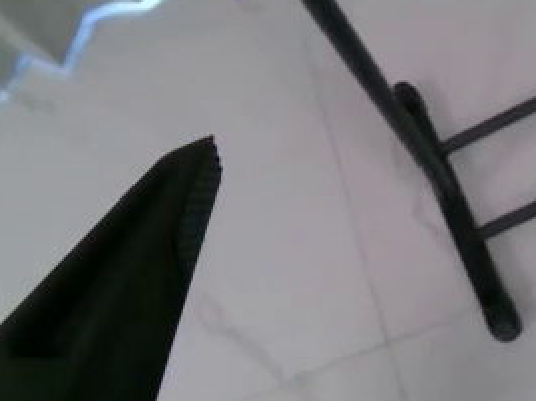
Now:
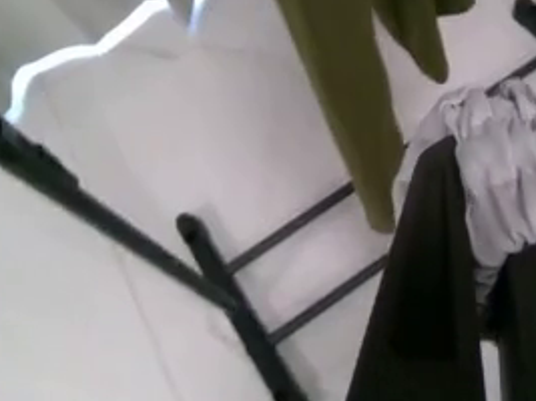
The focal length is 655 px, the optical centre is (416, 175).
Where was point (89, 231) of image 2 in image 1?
[303, 93]
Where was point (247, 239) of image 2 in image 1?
[470, 118]
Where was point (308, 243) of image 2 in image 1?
out of view
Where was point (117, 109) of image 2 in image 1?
out of view
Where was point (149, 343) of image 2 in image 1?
[349, 215]
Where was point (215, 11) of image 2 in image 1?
out of view
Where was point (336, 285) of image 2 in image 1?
out of view
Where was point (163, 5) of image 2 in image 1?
out of view
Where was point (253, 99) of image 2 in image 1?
out of view
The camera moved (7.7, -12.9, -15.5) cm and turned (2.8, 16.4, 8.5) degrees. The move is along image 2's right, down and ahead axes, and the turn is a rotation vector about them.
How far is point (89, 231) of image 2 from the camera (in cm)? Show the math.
In image 1: (303, 93)
Lens distortion: small
Without the rotation = (303, 93) rotated by (-2.8, -16.4, -8.5) degrees = (86, 153)
Disparity in y = 153 - 231 = -78 px
Pixels from centre = 153 - 175 = -22 px
Depth = (focal length · move down - pixels from centre · move ahead) / disparity = (655 · (-12.9) - (-22) · (-15.5)) / (-78) = (-8449.5 - 341) / (-78) = -8790.5 / (-78) = 112.7 cm
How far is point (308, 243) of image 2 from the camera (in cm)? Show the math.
In image 1: out of view, so can't triangulate
Depth by eye ≈ 106.7 cm
